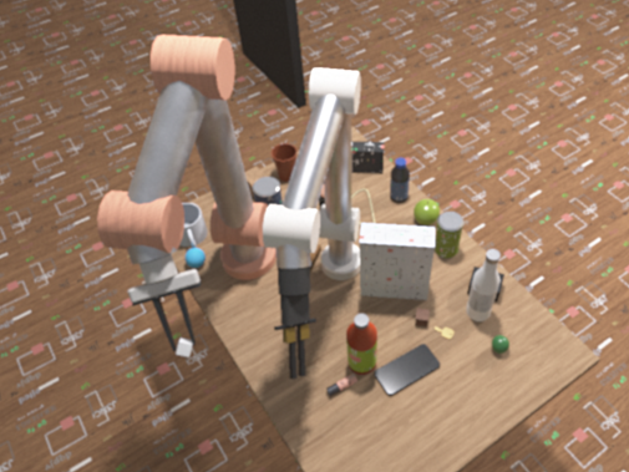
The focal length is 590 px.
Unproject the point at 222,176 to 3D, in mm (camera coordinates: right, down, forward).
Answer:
(-195, -128, 1284)

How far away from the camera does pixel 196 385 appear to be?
80.74 inches

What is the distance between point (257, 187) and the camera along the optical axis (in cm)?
160.7

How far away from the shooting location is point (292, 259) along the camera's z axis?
3.535 feet

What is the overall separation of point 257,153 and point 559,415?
5.596 feet

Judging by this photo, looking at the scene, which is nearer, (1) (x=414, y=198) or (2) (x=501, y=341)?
(2) (x=501, y=341)

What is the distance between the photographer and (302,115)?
2.933 meters

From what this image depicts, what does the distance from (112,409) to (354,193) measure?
109.3 cm

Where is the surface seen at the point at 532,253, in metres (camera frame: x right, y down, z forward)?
(0.875, 0.070, 2.293)

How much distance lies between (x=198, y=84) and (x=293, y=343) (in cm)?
50.0

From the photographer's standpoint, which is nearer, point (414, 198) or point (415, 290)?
point (415, 290)

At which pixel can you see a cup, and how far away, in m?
(287, 156), 1.764 m

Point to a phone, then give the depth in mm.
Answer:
(406, 369), 1343 mm

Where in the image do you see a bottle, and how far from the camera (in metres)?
[361,345], 1.251 metres

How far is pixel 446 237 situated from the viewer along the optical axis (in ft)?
4.840

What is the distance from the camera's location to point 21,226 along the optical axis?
2582 mm

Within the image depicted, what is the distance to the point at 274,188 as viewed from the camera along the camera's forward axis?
1.600 meters

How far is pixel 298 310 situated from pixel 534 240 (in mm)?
1544

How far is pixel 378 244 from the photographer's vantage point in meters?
1.322
